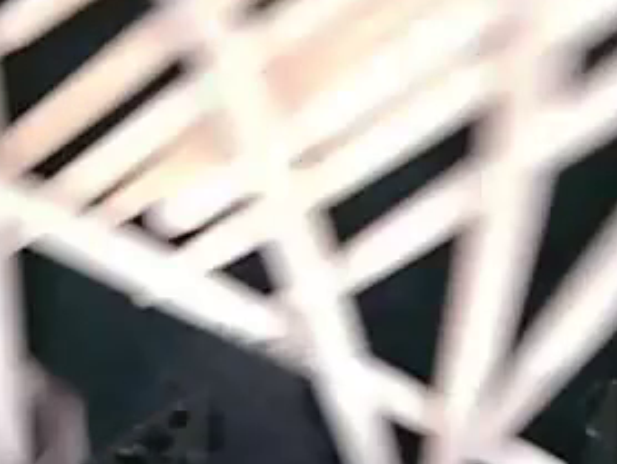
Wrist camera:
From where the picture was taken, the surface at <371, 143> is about 0.128 metres away.
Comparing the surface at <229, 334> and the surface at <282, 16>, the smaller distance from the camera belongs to the surface at <282, 16>.
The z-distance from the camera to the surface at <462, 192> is 0.130 metres.
